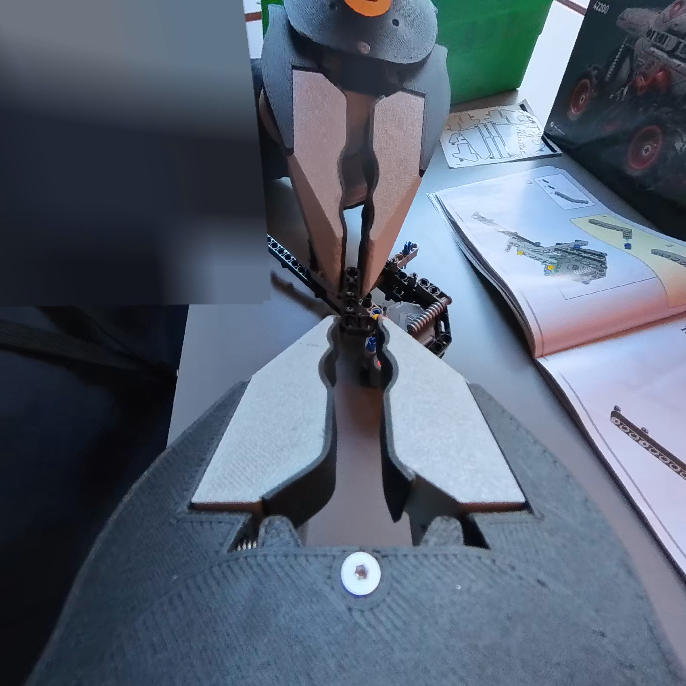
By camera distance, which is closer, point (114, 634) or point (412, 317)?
point (114, 634)

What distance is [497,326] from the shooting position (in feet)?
0.709

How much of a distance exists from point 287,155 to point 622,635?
0.176 meters

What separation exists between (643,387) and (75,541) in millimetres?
339

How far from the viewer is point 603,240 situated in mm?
228

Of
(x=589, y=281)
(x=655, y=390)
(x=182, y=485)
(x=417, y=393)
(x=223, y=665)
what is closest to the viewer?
(x=223, y=665)

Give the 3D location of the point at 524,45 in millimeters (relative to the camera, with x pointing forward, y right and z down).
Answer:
(359, 203, -330)

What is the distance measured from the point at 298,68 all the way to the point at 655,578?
0.915ft

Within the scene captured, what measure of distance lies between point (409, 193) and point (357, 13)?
3.39 inches

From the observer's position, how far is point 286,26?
0.155 meters

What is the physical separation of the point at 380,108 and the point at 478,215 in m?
0.155

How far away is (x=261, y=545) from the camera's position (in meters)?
0.057

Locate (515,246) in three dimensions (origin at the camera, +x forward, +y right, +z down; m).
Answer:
(0.240, 0.131, -0.072)

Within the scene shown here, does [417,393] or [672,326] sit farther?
[672,326]

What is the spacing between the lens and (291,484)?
0.066 metres

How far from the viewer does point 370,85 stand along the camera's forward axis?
0.550 ft

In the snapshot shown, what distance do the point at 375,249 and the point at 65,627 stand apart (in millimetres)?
143

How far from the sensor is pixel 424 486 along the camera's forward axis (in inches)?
2.59

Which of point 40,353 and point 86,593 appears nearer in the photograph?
point 86,593

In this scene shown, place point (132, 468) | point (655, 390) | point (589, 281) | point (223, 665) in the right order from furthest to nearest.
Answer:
1. point (132, 468)
2. point (589, 281)
3. point (655, 390)
4. point (223, 665)

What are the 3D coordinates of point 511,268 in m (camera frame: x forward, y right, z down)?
(0.221, 0.118, -0.051)

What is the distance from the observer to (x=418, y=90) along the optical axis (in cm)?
16.1

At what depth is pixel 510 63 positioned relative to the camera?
1.219 feet
